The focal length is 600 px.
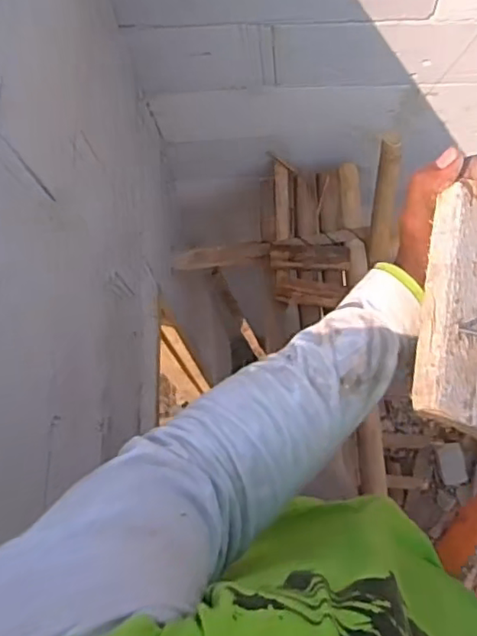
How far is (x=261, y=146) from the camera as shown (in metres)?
1.54

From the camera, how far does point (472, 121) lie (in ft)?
4.72

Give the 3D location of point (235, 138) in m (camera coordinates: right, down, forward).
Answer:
(-0.008, -0.465, 1.528)

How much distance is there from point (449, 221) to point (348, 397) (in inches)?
5.44

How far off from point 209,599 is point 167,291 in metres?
1.76

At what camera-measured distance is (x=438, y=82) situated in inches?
51.61

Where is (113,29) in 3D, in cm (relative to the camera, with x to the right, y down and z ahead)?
(-22.6, -52.7, 108.4)

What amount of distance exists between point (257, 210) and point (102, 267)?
0.73m

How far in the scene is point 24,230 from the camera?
2.236 feet

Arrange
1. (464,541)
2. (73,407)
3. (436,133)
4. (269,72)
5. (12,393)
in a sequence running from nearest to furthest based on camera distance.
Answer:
(464,541) → (12,393) → (73,407) → (269,72) → (436,133)

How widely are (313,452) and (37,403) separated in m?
0.41

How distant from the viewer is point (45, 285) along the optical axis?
0.74 m

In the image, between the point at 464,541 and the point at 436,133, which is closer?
the point at 464,541

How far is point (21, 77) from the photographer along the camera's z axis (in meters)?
0.67

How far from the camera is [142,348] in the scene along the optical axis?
3.919 ft

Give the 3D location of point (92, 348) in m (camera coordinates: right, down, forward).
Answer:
(-0.208, 0.039, 0.933)

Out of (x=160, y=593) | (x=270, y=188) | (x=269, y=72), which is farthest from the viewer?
(x=270, y=188)

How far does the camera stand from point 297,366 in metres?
0.41

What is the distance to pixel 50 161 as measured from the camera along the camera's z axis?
2.467 ft

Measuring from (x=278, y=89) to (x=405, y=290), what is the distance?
1.16 m

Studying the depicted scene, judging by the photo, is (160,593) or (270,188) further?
(270,188)

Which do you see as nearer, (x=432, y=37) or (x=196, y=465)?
(x=196, y=465)

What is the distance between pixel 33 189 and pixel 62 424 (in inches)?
11.33
